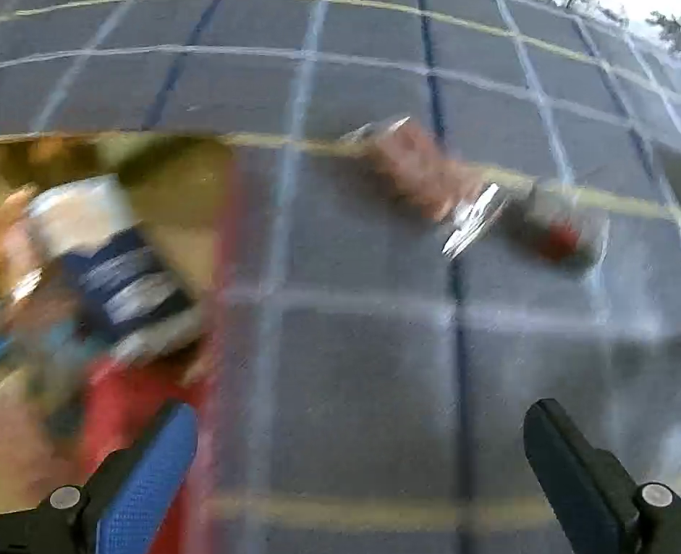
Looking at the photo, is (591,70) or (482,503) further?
(591,70)

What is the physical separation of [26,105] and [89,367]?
26.6 cm

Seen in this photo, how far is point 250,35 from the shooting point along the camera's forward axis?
341mm

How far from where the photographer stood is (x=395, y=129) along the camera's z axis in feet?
0.905

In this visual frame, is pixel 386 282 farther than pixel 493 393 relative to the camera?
Yes

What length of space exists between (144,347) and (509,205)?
235 mm

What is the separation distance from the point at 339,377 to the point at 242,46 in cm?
28.1

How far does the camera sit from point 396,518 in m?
0.186

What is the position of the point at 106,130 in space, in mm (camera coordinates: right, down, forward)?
(-169, -105, 277)

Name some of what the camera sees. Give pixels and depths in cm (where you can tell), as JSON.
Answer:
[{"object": "clear pink-brown packet", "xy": [414, 170]}, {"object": "silver packet", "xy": [551, 223], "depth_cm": 24.4}]

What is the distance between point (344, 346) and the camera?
0.224m

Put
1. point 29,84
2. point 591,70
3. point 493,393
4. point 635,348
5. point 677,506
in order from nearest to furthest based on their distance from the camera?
point 677,506 < point 493,393 < point 635,348 < point 29,84 < point 591,70

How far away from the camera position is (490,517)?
0.616 ft

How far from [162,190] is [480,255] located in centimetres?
19.7

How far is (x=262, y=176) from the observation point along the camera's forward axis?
0.268 meters

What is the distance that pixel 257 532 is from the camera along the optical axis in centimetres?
17.7

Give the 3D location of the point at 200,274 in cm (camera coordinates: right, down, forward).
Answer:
(-7.6, -0.2, 23.4)

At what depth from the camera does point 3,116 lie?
280mm
